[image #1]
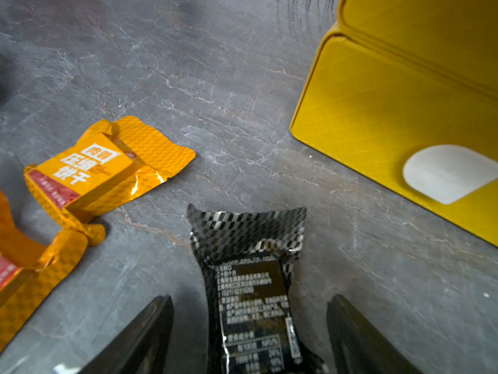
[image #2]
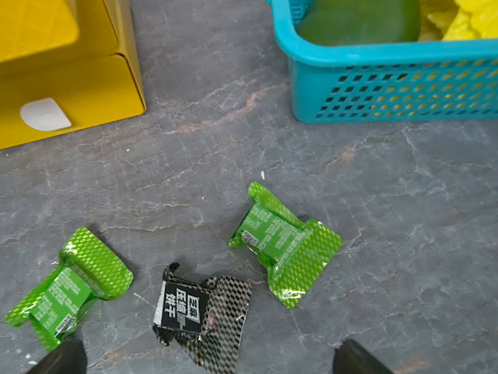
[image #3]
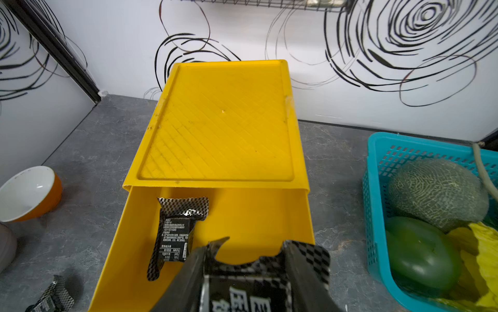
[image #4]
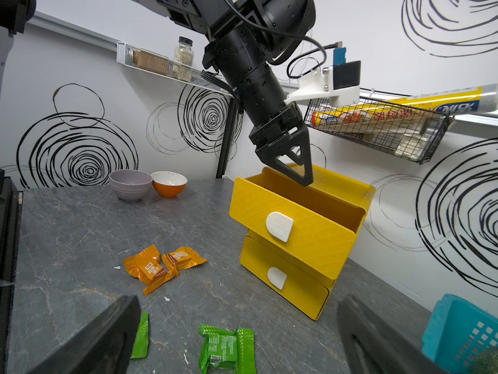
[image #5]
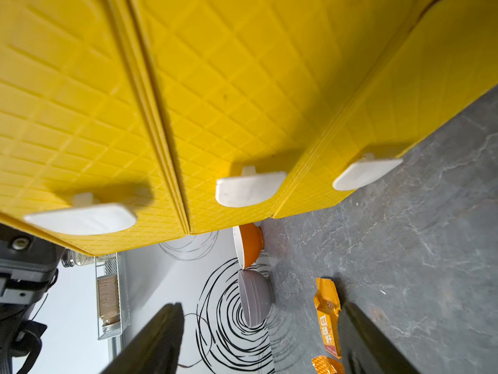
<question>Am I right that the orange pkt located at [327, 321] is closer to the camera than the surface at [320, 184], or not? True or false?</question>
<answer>False.</answer>
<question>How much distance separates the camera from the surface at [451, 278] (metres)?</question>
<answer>About 0.135 meters.</answer>
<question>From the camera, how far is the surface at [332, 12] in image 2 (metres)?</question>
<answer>About 0.230 meters.</answer>
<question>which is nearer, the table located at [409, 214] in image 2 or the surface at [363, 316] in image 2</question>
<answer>The surface at [363, 316] in image 2.</answer>
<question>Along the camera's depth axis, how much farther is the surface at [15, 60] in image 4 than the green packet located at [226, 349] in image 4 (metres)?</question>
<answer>About 0.184 meters.</answer>
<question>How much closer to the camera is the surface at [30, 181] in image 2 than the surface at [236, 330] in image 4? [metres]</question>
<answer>0.090 meters.</answer>
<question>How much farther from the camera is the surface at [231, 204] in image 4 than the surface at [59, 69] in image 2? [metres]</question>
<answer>0.144 meters.</answer>
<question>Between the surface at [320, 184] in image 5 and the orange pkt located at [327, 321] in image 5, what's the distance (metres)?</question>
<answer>About 0.177 meters.</answer>
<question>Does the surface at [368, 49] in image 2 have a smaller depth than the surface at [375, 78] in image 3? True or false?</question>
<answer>True.</answer>
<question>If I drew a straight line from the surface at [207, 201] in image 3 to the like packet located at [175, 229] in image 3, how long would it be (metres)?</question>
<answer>About 0.045 meters.</answer>
